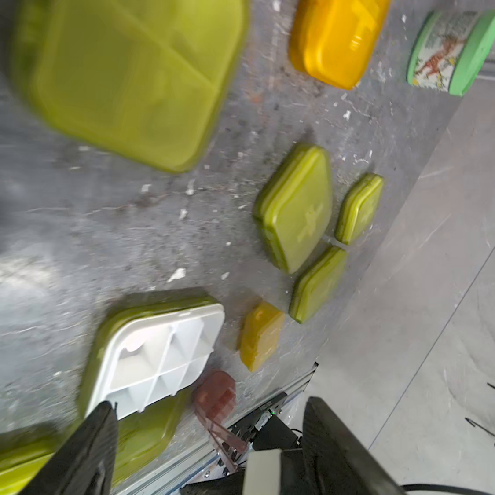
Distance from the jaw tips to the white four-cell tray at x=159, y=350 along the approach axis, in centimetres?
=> around 6.2 cm
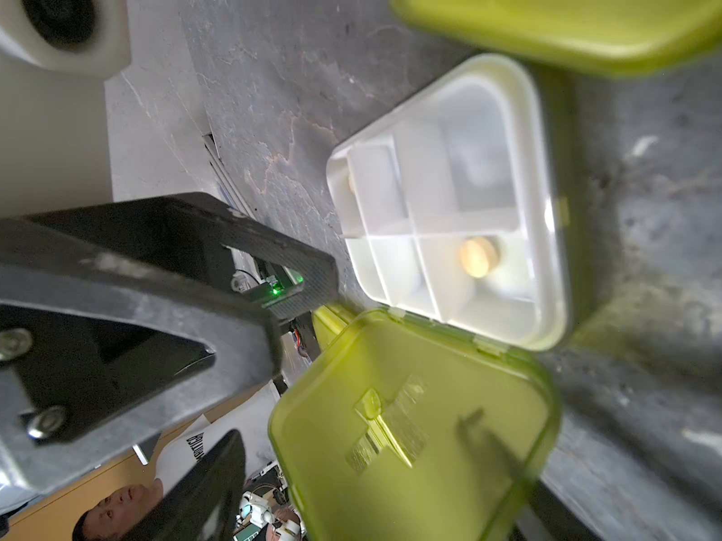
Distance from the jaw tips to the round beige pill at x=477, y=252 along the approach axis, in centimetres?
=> around 1.4 cm
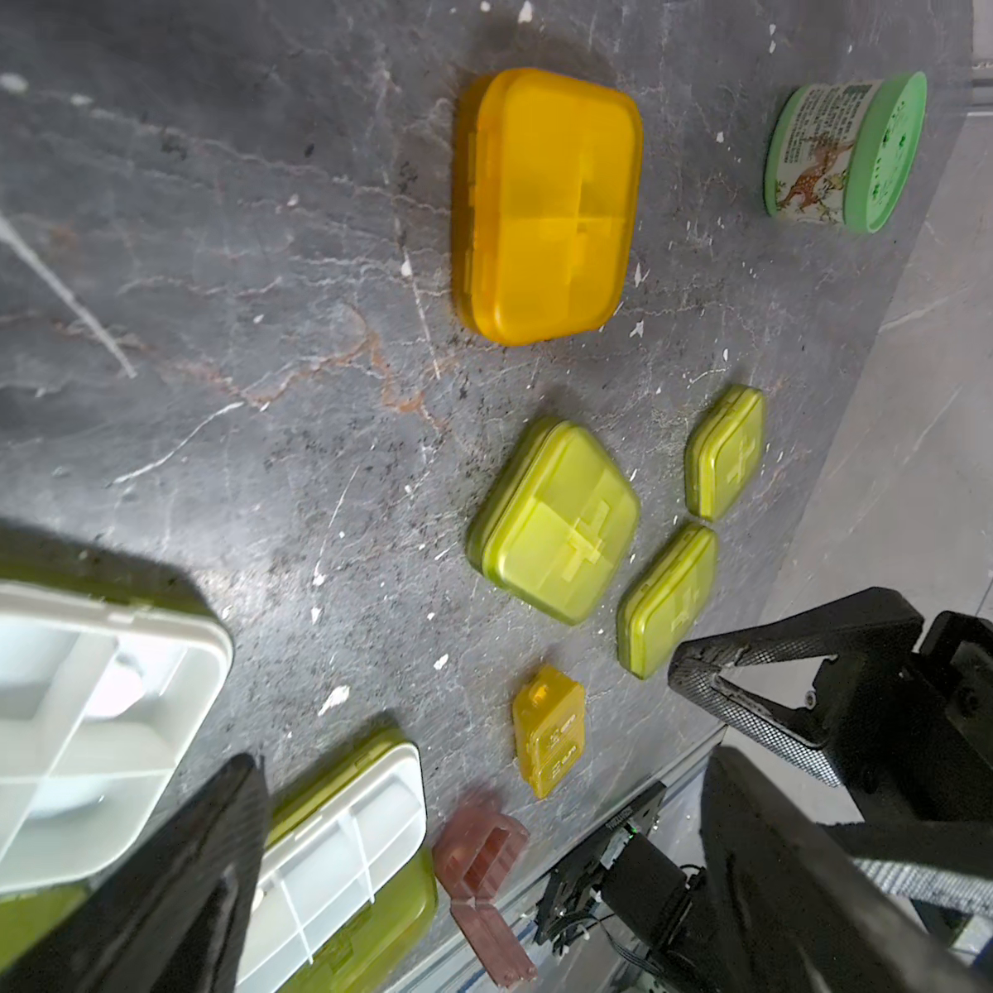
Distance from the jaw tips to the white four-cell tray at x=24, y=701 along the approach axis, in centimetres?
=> around 2.0 cm
